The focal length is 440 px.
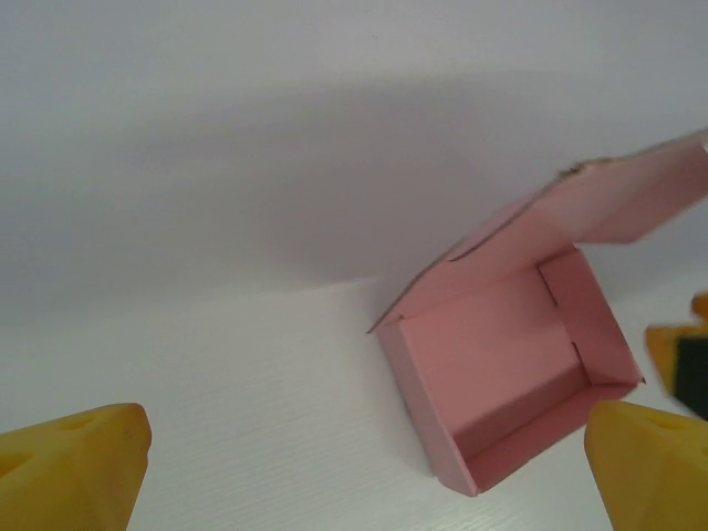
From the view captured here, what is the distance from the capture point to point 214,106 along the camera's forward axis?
0.283 meters

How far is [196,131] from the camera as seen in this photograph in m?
0.274

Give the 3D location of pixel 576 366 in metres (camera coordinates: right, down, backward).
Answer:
(0.170, 0.076, -0.324)

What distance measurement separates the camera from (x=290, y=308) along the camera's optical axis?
26.4 centimetres

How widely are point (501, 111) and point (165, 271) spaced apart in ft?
0.987

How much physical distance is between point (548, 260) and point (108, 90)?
314mm

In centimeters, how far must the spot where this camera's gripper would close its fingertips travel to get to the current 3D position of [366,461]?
18.1

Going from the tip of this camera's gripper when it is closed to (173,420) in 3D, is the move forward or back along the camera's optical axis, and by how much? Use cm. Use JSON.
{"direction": "forward", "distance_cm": 13.3}

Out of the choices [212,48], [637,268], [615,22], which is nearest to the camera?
[212,48]

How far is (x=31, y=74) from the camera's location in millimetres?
250

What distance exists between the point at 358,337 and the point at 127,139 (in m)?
0.185

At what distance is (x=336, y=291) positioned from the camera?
277 mm

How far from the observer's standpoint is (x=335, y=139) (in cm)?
30.8

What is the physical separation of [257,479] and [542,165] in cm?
32.6

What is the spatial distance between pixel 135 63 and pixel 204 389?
0.680ft

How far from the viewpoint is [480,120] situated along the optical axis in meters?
0.362

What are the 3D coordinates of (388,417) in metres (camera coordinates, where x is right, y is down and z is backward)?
(0.024, 0.093, -0.266)

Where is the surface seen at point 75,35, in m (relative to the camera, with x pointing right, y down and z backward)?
(-0.169, -0.142, -0.265)

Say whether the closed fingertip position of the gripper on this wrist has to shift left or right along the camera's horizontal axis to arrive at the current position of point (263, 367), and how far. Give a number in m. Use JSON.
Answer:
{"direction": "left", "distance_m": 0.052}

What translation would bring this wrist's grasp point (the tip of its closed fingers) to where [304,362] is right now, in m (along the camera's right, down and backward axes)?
(-0.029, 0.023, -0.165)

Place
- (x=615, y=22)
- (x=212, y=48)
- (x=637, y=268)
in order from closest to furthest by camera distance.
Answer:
(x=212, y=48)
(x=637, y=268)
(x=615, y=22)

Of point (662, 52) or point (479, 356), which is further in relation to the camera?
point (662, 52)

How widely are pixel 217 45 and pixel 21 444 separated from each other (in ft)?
0.950

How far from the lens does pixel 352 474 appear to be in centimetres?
25.0

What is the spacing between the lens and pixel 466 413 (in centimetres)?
28.4
